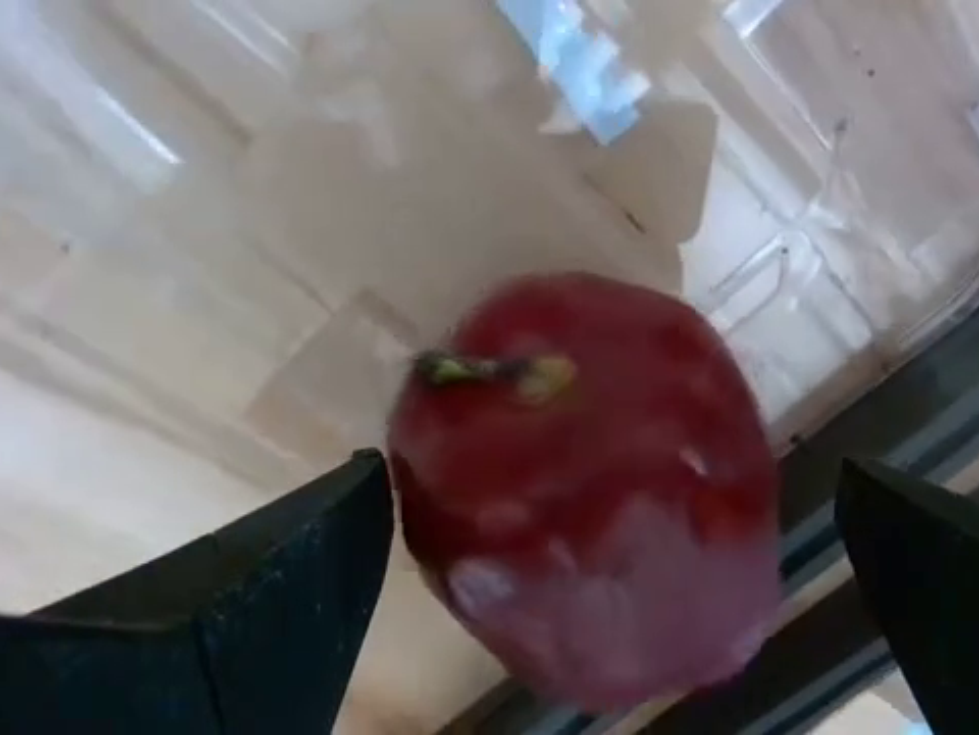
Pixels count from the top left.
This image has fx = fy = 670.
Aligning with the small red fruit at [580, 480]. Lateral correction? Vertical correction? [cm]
left 0.8 cm, then up 0.6 cm
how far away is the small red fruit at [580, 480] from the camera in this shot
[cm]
roughly 9.8 cm
